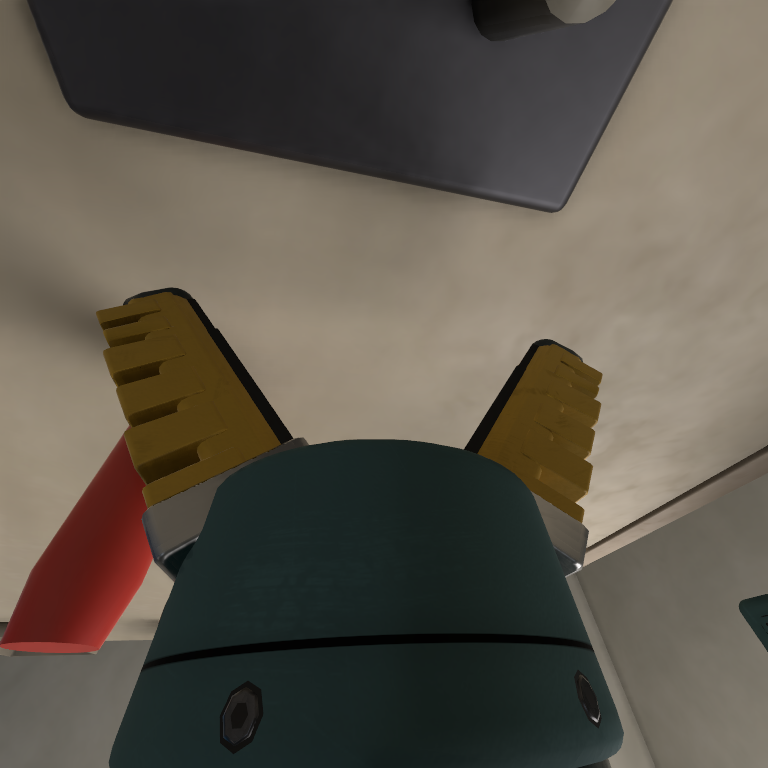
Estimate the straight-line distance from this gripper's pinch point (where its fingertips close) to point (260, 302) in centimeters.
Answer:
7.9

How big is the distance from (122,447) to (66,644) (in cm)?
6.8

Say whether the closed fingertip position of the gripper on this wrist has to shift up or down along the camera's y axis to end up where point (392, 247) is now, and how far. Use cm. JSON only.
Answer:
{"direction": "up", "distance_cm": 5.0}

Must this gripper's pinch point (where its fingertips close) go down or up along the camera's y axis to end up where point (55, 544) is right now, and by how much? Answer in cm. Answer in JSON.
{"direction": "down", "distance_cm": 6.9}

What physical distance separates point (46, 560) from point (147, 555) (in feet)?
0.09

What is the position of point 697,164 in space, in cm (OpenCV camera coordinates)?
(12.5, -8.8, 12.7)

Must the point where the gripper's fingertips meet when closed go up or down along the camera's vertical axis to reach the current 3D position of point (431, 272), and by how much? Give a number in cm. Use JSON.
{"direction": "up", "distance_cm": 4.2}

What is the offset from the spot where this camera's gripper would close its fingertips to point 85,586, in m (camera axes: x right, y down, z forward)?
(-0.094, 0.080, -0.012)

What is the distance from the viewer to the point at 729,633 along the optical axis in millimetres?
1672

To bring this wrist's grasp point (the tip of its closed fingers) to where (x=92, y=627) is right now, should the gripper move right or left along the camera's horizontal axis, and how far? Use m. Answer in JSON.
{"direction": "left", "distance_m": 0.091}

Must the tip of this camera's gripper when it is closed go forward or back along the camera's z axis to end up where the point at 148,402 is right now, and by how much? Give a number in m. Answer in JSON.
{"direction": "back", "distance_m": 0.053}

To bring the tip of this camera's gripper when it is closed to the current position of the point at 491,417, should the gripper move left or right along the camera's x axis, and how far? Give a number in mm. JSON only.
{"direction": "right", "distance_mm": 33}

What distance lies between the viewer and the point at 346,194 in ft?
0.43

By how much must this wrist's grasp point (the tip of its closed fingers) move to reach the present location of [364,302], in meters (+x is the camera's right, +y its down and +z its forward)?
(-0.005, -0.030, 0.047)

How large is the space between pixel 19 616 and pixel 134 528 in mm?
34

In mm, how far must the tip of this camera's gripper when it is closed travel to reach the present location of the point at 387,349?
70

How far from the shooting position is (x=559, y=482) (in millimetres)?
71

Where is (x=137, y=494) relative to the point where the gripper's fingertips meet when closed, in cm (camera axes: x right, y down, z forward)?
(-9.4, 5.7, 1.0)

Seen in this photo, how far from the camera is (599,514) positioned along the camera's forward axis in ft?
1.21

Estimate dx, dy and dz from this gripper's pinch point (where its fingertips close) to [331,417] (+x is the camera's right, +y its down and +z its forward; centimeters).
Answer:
(-3.3, 3.6, 11.1)
